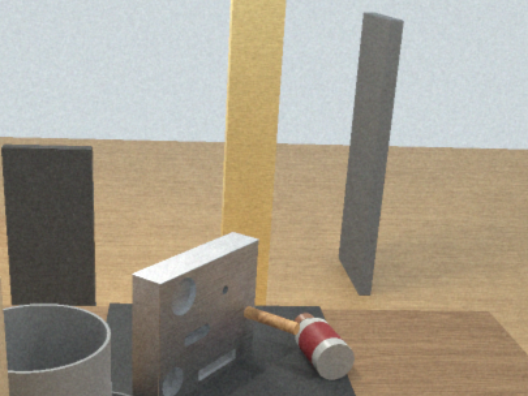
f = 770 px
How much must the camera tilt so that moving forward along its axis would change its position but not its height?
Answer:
17 deg
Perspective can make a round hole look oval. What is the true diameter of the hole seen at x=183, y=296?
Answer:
4.1 cm
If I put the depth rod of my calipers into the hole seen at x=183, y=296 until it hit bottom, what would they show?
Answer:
0.7 cm
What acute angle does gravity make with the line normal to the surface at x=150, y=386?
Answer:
90 deg
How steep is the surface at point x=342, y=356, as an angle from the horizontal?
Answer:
90 deg
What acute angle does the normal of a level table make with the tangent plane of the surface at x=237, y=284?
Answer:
0 deg
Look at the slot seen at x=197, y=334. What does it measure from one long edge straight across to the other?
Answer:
1.5 cm
